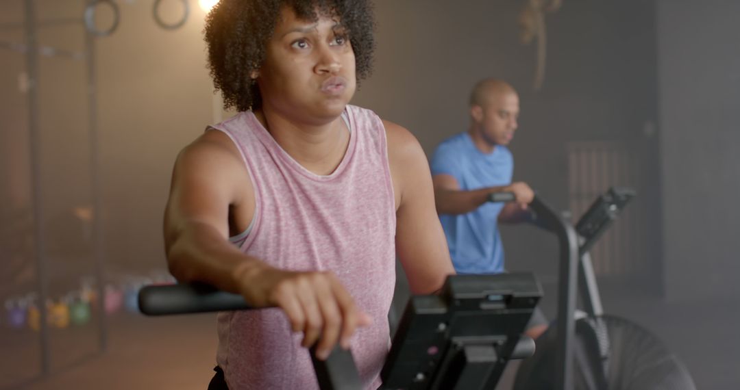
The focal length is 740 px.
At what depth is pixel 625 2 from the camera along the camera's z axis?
515cm

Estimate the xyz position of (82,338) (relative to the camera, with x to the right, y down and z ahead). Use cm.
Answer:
(-164, 82, 421)

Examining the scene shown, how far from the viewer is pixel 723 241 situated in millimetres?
5117

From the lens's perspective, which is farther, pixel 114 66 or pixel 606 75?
pixel 606 75

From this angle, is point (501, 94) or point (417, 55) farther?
point (417, 55)

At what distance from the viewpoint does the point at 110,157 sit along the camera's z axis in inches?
169

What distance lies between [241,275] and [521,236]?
16.5ft

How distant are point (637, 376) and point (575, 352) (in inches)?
8.8

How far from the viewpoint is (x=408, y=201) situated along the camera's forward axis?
3.70 ft

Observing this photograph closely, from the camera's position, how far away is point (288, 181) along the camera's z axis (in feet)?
3.36

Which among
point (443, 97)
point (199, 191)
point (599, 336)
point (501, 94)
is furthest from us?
point (443, 97)

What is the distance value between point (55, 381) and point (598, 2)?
421cm

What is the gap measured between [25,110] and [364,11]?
4520mm

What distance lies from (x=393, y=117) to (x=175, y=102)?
1258 mm

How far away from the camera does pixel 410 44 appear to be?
14.1ft

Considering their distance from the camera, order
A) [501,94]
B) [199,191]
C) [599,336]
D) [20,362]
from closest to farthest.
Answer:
[199,191] → [599,336] → [501,94] → [20,362]

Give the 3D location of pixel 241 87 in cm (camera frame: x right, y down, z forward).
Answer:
(-20, -17, 116)

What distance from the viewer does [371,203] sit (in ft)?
3.51

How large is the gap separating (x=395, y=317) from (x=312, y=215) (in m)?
1.33

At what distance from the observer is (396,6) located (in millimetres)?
4234

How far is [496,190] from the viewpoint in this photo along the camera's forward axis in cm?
207

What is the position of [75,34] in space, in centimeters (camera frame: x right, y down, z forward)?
(-188, -103, 470)
